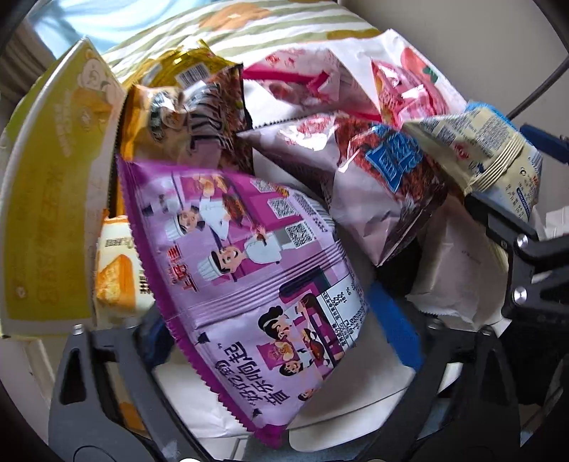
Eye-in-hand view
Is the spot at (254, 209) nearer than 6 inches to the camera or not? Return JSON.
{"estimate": true}

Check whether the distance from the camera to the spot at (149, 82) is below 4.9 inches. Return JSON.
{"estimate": false}

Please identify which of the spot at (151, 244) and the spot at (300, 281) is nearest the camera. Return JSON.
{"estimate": "spot at (151, 244)"}

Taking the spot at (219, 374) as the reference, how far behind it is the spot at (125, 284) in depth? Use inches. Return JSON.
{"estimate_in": 1.5}

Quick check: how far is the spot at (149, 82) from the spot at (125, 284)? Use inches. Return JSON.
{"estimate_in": 8.5}

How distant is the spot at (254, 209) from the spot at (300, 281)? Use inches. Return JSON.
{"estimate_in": 1.3}

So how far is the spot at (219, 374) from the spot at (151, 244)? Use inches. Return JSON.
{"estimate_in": 2.0}

